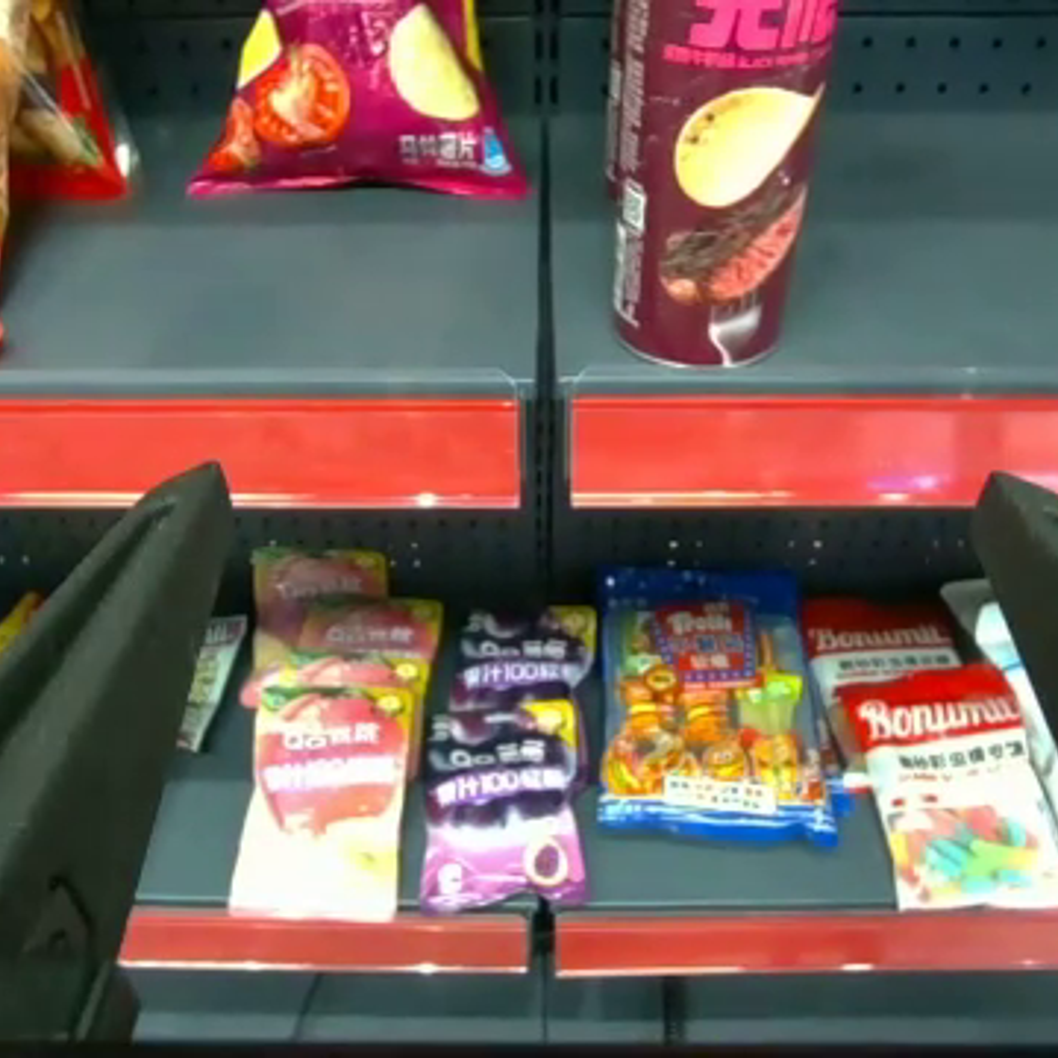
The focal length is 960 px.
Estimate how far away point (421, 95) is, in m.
0.448
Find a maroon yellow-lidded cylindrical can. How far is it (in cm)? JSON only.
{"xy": [715, 177], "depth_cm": 30.7}
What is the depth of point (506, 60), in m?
0.543
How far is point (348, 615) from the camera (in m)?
0.792
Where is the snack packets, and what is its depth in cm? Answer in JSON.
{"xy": [492, 780], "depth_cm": 67.4}
